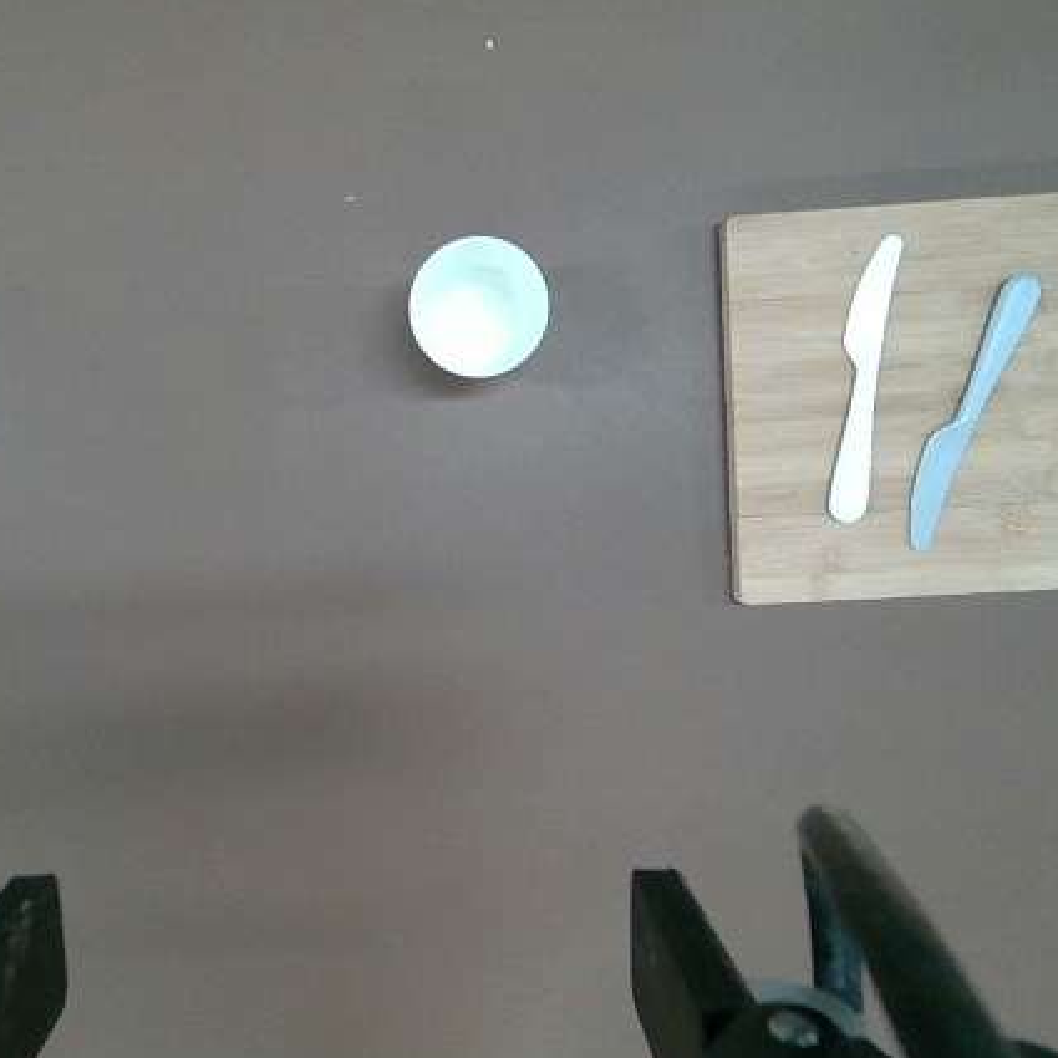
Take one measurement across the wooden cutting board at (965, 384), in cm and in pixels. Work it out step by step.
True span ≈ 23.8 cm
Edges: (956, 199), (977, 592)
Span in pixels = √((977 - 956)² + (592 - 199)²) = 394 px
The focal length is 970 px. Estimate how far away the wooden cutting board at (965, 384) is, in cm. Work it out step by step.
Depth = focal length × true span / span in pixels = 970 × 23.8 / 394 = 58.6 cm
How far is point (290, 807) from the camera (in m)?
0.637
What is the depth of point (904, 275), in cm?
57.7
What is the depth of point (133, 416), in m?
0.623
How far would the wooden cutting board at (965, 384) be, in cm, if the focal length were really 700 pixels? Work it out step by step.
Depth = focal length × true span / span in pixels = 700 × 23.8 / 394 = 42.3 cm
